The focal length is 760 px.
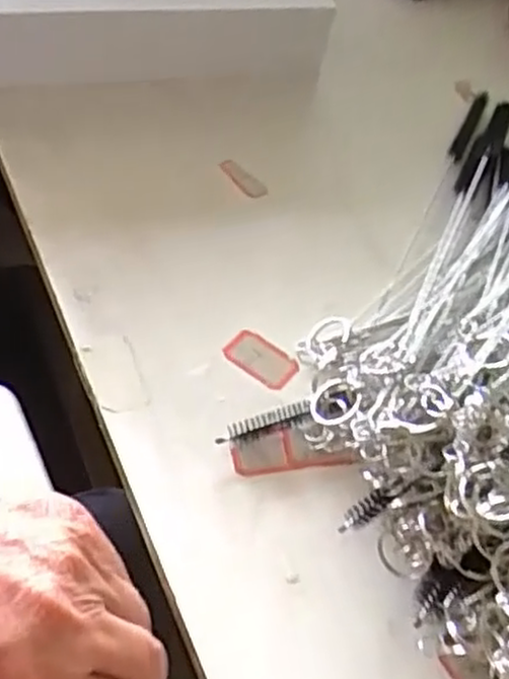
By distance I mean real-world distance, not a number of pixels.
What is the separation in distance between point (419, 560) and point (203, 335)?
0.153m

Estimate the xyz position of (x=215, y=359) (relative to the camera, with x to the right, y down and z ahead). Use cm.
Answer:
(-2.0, 1.0, 38.5)

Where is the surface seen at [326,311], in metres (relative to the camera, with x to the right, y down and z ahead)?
(0.038, -0.014, 0.407)

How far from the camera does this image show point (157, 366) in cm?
37.6

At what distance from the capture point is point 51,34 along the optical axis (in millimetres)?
459

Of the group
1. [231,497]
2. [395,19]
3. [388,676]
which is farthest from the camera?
[395,19]

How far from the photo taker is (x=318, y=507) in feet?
1.123

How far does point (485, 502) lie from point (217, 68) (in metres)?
0.343

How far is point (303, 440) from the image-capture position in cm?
36.4

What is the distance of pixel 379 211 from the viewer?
467 millimetres

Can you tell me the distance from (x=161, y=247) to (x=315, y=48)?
0.186m

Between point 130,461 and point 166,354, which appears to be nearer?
point 130,461

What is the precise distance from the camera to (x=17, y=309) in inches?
41.71

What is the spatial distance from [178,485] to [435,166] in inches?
11.06

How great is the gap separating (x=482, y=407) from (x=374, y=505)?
6.2 centimetres

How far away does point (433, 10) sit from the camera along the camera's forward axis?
23.90 inches

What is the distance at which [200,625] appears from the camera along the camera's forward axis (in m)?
0.309

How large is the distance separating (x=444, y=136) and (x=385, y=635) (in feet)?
1.102

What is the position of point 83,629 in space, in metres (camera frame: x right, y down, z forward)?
(-0.051, 0.086, 0.222)

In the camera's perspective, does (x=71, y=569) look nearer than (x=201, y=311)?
Yes

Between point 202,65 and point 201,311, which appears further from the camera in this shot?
point 202,65

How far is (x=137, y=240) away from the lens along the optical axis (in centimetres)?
42.9

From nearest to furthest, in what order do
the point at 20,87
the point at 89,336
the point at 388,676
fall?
the point at 388,676
the point at 89,336
the point at 20,87
